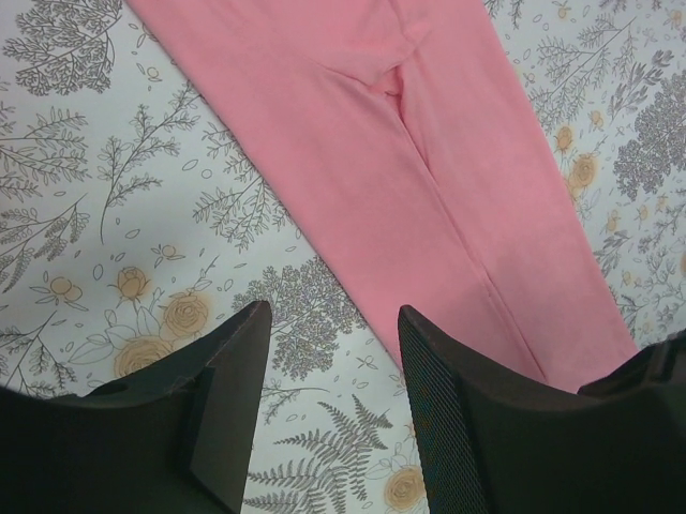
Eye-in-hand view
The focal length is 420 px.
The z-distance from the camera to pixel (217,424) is 0.087 metres.
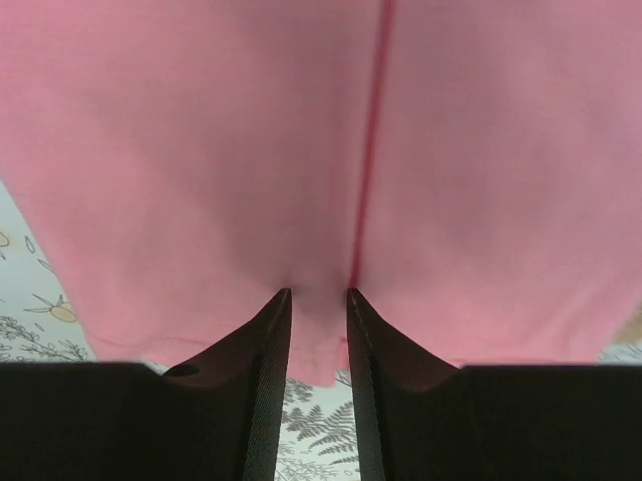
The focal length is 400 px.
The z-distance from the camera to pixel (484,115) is 0.114 metres.
